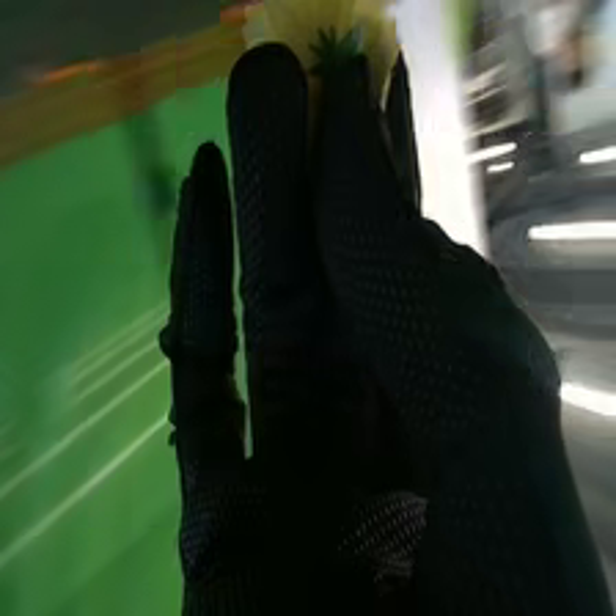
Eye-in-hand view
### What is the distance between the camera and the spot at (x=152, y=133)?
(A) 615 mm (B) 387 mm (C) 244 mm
(B)

